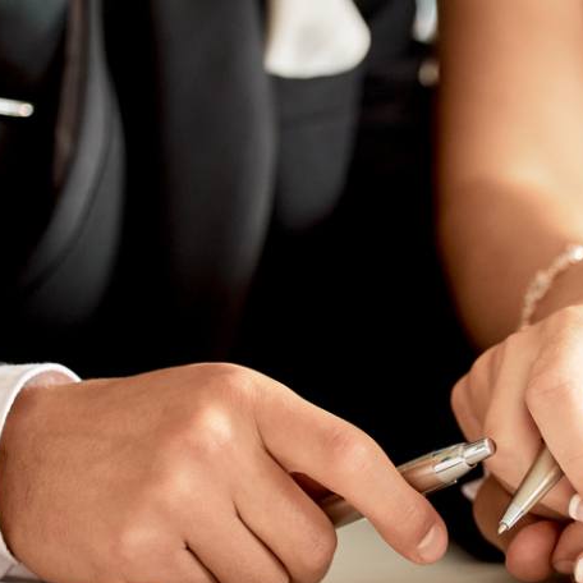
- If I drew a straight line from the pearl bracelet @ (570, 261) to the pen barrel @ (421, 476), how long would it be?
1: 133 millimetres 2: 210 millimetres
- 2
